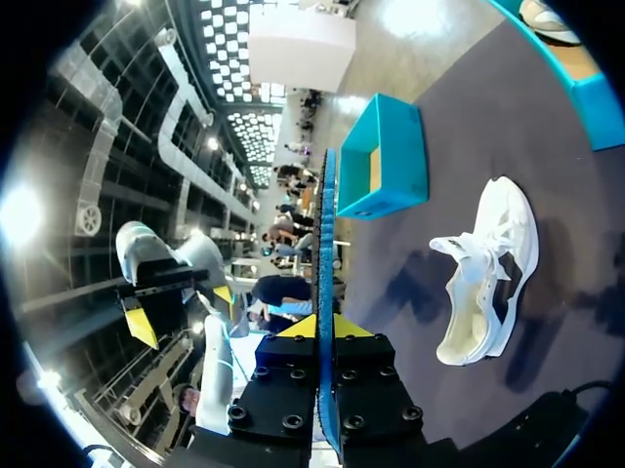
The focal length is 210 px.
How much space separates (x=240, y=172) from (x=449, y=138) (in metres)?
7.764

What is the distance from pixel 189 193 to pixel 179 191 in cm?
62.7

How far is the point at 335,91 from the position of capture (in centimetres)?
484.3

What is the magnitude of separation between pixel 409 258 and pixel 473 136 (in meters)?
0.354

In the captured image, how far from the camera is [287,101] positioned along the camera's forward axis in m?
5.885

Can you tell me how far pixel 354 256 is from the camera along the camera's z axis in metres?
0.951

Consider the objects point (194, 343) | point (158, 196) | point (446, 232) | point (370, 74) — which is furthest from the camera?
point (194, 343)

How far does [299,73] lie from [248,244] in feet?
19.185

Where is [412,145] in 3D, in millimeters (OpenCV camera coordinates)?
(221, -240, 454)

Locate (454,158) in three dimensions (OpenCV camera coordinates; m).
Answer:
(0.282, -0.178, 0.362)

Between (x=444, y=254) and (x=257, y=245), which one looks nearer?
(x=444, y=254)

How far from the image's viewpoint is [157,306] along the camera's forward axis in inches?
6.96

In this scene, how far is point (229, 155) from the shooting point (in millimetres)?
6524

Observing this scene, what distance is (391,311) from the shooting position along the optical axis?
1.918ft

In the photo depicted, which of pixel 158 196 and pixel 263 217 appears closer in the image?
pixel 158 196

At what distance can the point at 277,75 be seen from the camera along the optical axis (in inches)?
166.75

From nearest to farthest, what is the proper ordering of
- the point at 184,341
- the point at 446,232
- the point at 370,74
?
the point at 446,232 → the point at 370,74 → the point at 184,341

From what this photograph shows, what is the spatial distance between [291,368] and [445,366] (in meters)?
0.424

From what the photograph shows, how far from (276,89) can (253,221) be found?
15.604ft

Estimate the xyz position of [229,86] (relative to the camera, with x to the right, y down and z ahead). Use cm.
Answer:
(-311.2, -497.5, 474.4)

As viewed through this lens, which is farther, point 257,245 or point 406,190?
point 257,245

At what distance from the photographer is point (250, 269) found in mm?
6849

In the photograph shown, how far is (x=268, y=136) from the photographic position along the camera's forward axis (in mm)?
6458
